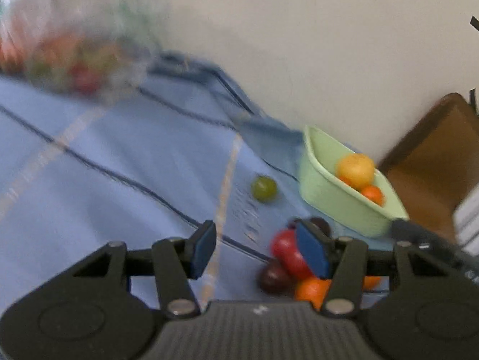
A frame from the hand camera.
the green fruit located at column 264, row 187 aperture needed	2.8 cm
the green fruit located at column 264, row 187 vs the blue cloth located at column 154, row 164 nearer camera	the blue cloth
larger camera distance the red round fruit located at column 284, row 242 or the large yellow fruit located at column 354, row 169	the large yellow fruit
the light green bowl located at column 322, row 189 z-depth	30.9 cm
